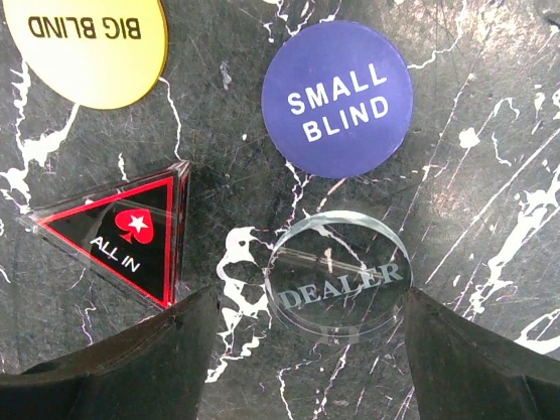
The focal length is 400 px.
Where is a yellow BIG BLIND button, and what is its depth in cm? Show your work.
Position in the image: (88, 45)
Opposite edges: (21, 54), (167, 54)
Apparent size = 167 − 21 = 146 px
True size ≈ 4.7 cm
Distance from the camera = focal length × true size ÷ apparent size = 400 × 4.7 ÷ 146 = 12.9 cm
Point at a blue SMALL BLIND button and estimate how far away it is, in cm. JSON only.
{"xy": [338, 98], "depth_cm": 12.4}
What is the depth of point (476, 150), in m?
0.13
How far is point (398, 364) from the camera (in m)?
0.18
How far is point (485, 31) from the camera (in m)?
0.12
